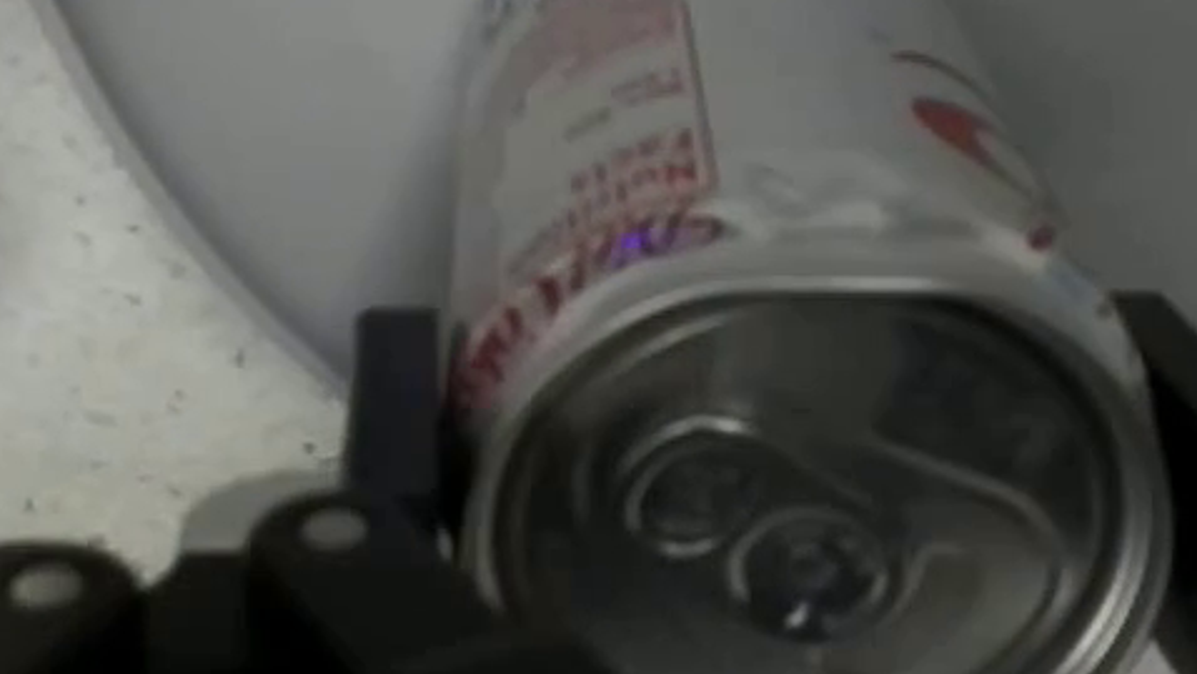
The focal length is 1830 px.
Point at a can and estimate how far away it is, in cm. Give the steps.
Location: (817, 494)
Edge pixels: (470, 498), (1045, 189)
Size in pixels = √((1045 − 470)² + (498 − 189)²) = 653 px
True size ≈ 5.4 cm
Distance = focal length × true size ÷ size in pixels = 1830 × 5.4 ÷ 653 = 15.1 cm
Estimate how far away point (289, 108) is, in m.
0.236
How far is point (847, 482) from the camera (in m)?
0.146
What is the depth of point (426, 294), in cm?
24.8
